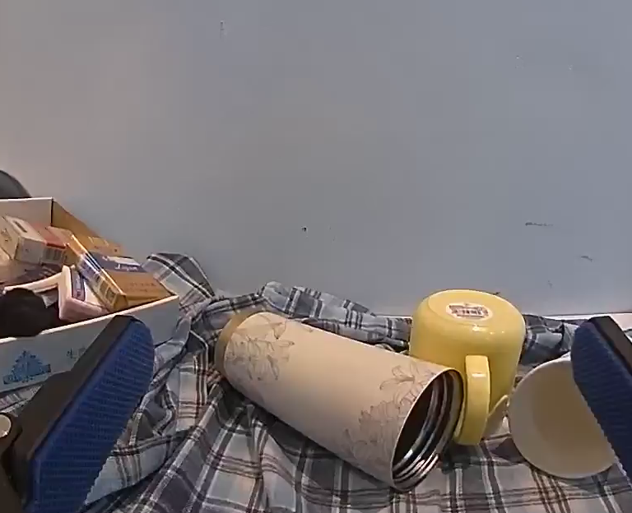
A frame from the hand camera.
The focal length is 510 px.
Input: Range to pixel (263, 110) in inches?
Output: It's 20.1 inches away.
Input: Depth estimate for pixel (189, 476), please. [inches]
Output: Close to 11.8 inches.
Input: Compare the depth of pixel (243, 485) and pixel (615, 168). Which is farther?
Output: Farther: pixel (615, 168)
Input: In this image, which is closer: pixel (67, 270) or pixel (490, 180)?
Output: Pretty sure it's pixel (67, 270).
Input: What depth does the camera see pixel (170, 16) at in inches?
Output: About 18.8 inches.
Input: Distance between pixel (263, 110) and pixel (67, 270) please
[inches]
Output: Looks like 10.1 inches.
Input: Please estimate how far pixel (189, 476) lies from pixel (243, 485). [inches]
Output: Roughly 1.4 inches in a straight line.
